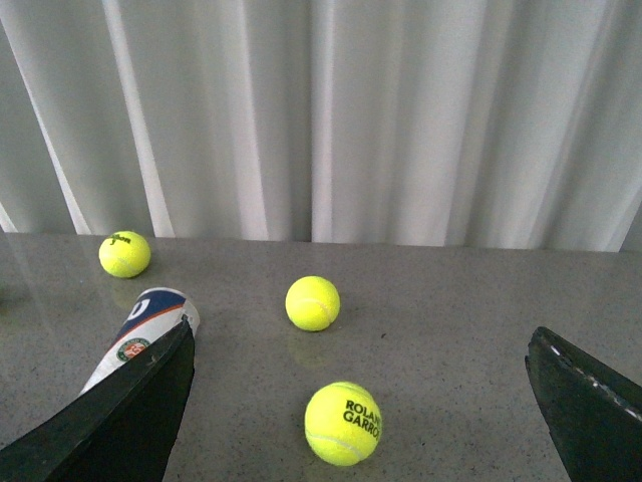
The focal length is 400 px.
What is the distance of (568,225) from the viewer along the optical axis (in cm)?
71.5

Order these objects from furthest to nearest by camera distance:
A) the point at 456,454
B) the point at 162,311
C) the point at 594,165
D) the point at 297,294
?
the point at 594,165
the point at 297,294
the point at 162,311
the point at 456,454

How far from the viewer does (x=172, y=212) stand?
0.680m

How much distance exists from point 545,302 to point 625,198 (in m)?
0.236

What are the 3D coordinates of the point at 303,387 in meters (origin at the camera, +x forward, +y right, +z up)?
(0.429, -0.020, -0.152)

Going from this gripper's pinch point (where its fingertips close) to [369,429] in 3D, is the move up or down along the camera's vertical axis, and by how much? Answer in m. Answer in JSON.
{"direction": "down", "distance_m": 0.130}

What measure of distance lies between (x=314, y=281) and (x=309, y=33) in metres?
0.343

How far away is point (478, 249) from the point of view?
0.686 m

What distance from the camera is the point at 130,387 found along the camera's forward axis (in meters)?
0.075

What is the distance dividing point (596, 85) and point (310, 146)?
0.429 metres

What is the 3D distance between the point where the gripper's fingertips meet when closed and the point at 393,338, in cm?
41.3

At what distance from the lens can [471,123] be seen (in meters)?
0.605

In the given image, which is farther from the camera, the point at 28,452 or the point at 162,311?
the point at 162,311

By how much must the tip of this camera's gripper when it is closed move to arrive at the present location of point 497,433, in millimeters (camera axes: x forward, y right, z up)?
(283, 162, -159)

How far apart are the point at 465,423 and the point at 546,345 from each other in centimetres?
35.0

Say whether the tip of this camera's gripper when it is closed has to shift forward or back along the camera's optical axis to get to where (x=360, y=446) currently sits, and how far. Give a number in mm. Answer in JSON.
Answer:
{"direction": "forward", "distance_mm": 226}

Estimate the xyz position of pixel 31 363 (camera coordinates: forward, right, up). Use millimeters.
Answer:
(455, -334, -135)

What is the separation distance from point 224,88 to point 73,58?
0.220 metres

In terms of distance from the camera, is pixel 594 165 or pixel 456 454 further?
pixel 594 165

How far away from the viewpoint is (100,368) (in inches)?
14.15

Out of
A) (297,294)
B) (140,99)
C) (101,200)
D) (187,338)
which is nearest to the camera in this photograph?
(187,338)

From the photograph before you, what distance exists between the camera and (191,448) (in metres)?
0.367

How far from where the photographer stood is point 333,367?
45.5 centimetres

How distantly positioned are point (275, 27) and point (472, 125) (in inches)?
12.71

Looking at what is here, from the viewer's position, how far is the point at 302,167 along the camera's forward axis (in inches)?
26.34

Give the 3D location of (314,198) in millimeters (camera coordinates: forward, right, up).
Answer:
(672, -12, 80)

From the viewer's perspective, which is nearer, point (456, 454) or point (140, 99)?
point (456, 454)
